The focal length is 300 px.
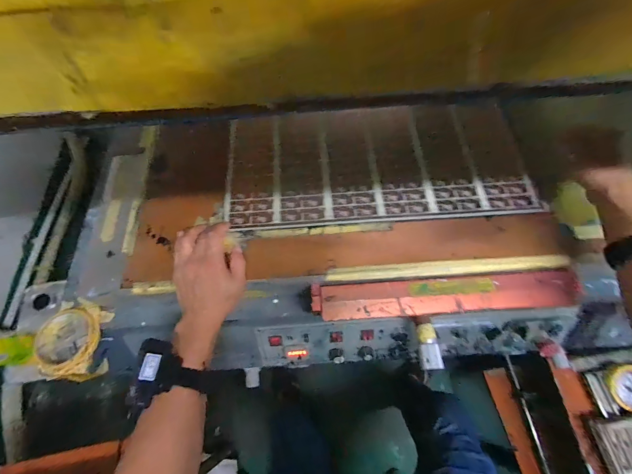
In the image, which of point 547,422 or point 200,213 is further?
point 547,422

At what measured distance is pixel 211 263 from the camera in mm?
406

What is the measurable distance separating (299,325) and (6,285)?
1379 millimetres

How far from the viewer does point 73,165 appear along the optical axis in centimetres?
149.9

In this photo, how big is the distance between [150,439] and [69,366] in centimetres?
25.2

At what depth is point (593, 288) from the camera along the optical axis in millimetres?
513

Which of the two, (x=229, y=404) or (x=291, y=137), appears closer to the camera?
(x=291, y=137)

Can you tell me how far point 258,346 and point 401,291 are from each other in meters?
0.305

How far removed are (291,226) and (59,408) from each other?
1.465 metres

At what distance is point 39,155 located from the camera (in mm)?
1377

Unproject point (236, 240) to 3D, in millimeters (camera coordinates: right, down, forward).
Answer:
(-124, 6, 466)

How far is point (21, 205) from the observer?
1307mm

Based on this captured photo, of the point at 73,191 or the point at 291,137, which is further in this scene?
the point at 73,191

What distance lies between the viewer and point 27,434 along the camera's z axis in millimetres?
1115

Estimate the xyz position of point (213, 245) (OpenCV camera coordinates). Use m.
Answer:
(-0.141, 0.011, 0.412)

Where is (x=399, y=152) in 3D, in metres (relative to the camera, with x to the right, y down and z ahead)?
(0.145, -0.148, 0.522)

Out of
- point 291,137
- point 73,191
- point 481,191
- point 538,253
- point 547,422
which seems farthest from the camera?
point 73,191

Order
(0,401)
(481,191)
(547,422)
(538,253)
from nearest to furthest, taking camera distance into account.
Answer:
1. (538,253)
2. (481,191)
3. (547,422)
4. (0,401)

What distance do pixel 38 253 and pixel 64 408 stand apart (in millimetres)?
674

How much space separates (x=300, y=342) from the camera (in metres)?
0.581

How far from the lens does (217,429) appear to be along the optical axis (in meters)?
1.180

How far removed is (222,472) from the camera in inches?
40.23

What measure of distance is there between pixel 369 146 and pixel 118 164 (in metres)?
0.454
